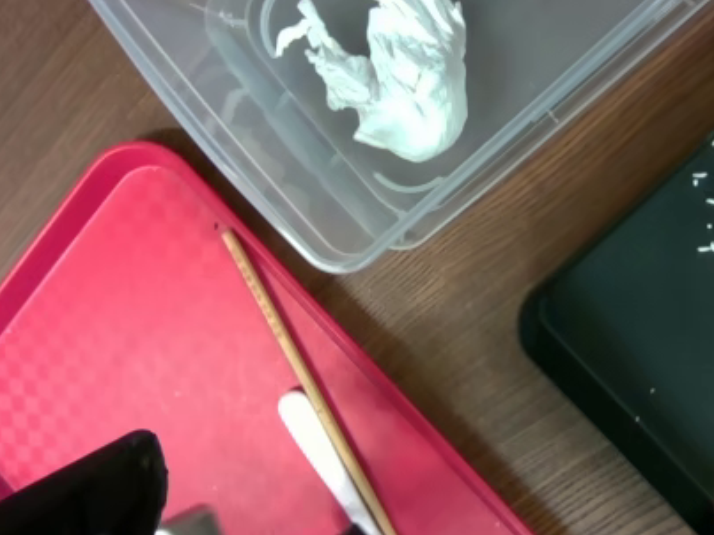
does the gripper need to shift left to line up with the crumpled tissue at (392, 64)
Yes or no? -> Yes.
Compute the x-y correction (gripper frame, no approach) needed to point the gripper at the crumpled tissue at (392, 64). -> Left by 2.5 centimetres; up by 3.7 centimetres.
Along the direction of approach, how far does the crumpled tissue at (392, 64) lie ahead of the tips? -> 22.2 centimetres.
